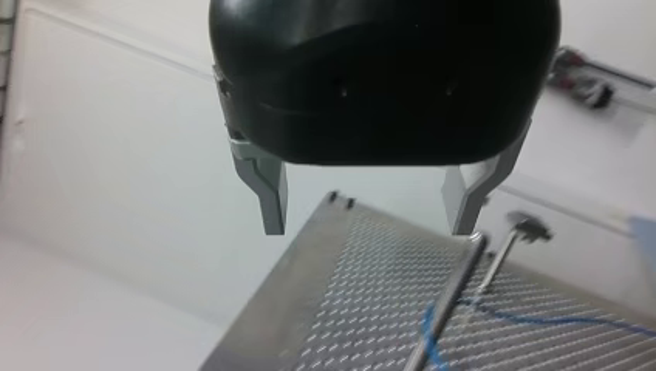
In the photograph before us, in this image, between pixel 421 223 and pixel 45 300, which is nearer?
pixel 421 223

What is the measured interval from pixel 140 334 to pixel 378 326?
1.07m

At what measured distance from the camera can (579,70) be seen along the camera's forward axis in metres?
1.21

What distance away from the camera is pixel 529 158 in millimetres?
1309

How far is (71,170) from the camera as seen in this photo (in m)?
1.41

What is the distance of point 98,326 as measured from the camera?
1.29 m

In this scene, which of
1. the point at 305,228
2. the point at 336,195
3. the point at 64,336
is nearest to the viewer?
the point at 305,228

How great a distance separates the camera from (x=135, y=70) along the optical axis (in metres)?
1.28

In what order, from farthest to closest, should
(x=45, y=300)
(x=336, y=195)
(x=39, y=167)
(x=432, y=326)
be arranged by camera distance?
1. (x=39, y=167)
2. (x=45, y=300)
3. (x=336, y=195)
4. (x=432, y=326)

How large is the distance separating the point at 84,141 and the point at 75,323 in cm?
51.4

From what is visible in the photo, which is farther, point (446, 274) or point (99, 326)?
point (99, 326)

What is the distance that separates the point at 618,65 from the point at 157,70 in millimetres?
1203

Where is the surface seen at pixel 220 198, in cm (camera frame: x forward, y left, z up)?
(134.9, 32.4, 0.4)

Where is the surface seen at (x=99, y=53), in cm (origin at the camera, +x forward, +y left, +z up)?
(128.3, 63.5, 40.0)

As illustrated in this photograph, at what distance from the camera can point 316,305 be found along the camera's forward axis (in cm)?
44.5

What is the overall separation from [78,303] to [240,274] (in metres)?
0.46

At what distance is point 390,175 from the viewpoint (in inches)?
47.81

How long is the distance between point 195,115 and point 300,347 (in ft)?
3.39

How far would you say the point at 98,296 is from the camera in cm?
139.5

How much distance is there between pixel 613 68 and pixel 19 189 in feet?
5.68

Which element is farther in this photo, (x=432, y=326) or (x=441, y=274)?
(x=441, y=274)

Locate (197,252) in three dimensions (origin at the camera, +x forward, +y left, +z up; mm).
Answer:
(1416, 409, -159)

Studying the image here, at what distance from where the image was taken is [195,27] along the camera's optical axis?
130.2cm
